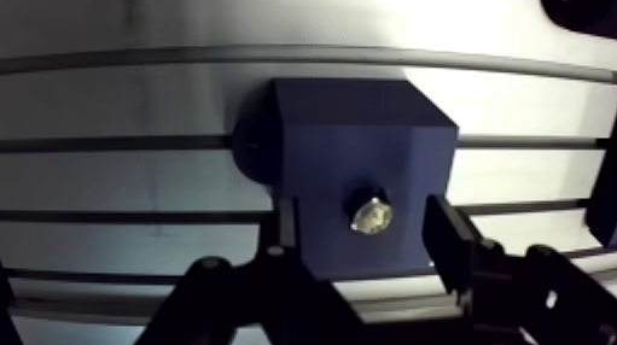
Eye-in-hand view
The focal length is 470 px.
front-most of the dark blue block @ [360, 165], the slotted table @ [111, 93]: dark blue block
the slotted table @ [111, 93]–the dark blue block @ [360, 165] distance (cm): 14.0
the metal bolt @ [370, 216] observed depth (cm): 19.3
estimated depth of the point at [48, 205] (cm): 25.9
